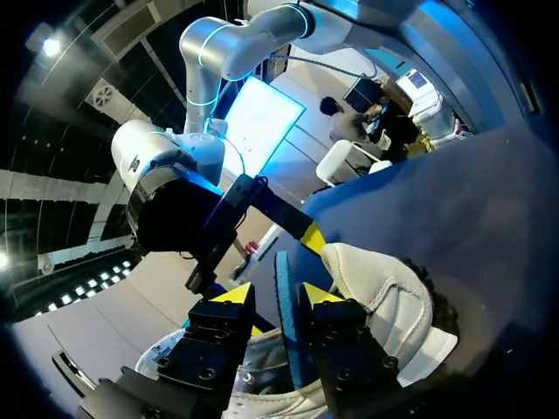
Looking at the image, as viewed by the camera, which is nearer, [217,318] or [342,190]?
[217,318]

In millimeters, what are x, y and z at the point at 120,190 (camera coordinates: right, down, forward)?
(-4273, -618, 3606)

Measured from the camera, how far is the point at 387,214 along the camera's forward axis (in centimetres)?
26.6

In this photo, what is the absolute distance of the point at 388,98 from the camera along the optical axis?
1695mm

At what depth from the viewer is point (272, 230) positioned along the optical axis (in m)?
1.833

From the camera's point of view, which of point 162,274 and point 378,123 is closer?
point 378,123

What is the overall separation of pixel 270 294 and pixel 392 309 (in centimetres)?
46.5

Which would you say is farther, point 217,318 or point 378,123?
point 378,123

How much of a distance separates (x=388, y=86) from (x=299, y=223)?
8.821 feet

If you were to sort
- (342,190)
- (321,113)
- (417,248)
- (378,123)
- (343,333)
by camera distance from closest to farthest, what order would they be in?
(343,333) → (417,248) → (342,190) → (378,123) → (321,113)

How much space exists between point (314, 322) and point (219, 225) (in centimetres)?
12.3

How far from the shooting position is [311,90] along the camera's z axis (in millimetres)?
2058

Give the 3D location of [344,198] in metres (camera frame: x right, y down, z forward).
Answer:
(0.187, -0.042, 0.497)

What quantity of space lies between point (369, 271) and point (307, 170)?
2078 millimetres

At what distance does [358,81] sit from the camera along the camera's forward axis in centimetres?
165.2

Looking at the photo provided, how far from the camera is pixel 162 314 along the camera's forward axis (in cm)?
180.7

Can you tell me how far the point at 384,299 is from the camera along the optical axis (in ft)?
0.236

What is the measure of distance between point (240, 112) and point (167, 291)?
241.1 cm

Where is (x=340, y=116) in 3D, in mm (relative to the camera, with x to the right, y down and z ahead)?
(670, -1049, 1721)

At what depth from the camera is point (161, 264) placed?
219.5 centimetres

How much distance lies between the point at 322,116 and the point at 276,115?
2.705ft

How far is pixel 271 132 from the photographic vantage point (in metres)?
1.663

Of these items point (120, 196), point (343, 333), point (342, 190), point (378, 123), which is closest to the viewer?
point (343, 333)
